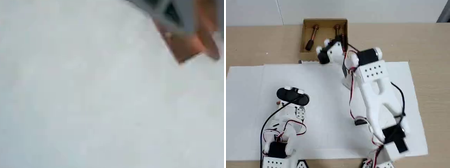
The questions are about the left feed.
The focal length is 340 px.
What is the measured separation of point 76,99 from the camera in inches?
8.19

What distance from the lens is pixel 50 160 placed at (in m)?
0.190

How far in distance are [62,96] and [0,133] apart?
44 millimetres

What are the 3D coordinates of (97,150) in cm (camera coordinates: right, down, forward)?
(-0.8, 3.6, 18.8)

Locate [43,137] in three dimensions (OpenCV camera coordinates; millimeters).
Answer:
(-40, 31, 198)

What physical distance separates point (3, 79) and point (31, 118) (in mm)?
35

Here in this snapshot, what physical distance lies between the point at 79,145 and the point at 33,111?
0.039m

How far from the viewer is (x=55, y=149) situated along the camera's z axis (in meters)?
0.193

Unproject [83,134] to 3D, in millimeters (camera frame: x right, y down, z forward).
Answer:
(-17, 29, 195)

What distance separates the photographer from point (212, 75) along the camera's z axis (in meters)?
0.200

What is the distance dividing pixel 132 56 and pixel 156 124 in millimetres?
46

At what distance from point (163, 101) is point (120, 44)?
45 mm

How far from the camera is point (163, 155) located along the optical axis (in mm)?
180

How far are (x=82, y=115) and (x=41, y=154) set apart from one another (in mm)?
33

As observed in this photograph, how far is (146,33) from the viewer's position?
213mm

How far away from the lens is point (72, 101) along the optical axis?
208 mm

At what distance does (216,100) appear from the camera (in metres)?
0.191

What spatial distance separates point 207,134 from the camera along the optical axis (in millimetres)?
182
